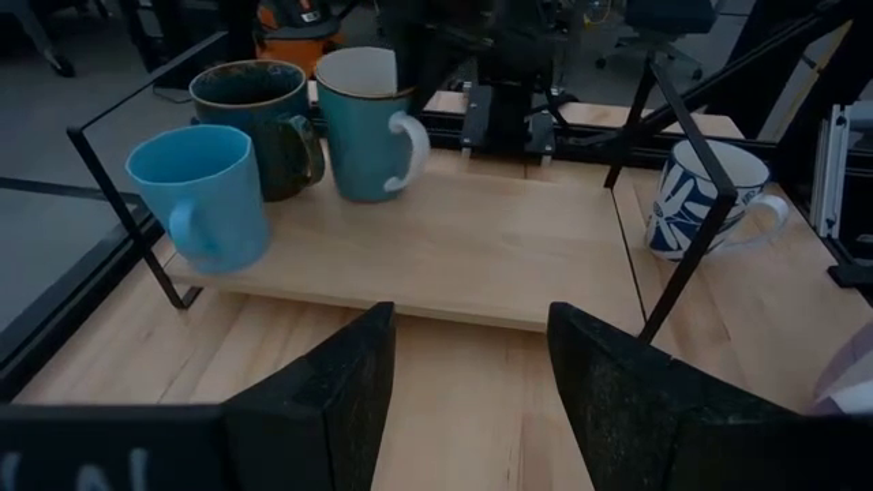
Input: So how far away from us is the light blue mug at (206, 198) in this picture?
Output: 31.3 centimeters
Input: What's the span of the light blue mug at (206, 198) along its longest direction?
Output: 12.0 centimeters
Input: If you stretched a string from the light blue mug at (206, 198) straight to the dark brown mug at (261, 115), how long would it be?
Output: 8.9 centimeters
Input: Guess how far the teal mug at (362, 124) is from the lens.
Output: 37.0 centimeters
